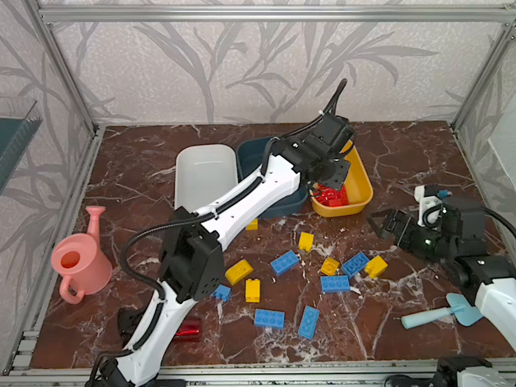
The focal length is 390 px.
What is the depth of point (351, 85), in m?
1.169
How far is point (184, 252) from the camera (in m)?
0.587
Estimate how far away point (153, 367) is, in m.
0.623
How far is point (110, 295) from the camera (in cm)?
88.7
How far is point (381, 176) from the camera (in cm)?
110.4
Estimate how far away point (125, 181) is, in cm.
110.1
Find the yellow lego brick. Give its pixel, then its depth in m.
(252, 288), 0.869 m
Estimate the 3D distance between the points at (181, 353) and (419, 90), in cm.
97.6
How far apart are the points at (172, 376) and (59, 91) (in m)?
0.811
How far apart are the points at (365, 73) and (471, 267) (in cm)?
68.7
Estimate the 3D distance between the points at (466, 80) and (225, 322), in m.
0.963
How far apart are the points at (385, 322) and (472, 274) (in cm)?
32.8
